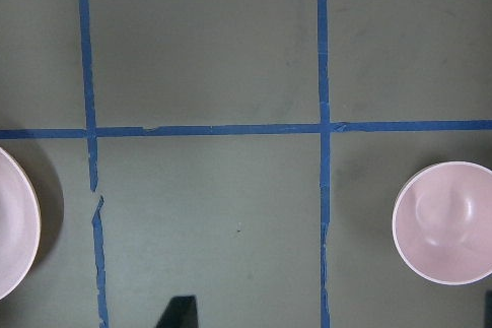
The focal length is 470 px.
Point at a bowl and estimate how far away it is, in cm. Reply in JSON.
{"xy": [455, 223], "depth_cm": 49.3}
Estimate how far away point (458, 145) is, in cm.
48.7
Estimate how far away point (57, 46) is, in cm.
47.8
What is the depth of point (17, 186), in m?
0.488
